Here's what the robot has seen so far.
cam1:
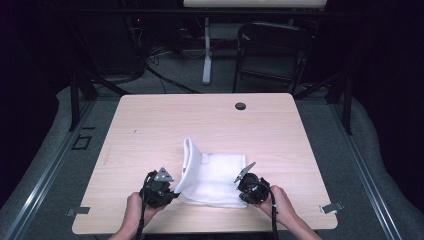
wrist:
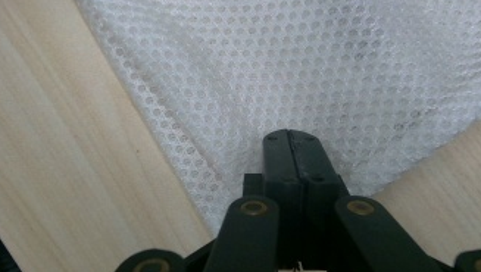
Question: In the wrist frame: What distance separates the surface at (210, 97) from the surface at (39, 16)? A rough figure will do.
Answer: Just about 73 mm.

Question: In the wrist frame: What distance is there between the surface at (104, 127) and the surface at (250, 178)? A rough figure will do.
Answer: roughly 62 mm

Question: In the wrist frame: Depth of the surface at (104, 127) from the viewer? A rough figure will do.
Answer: Around 118 mm.

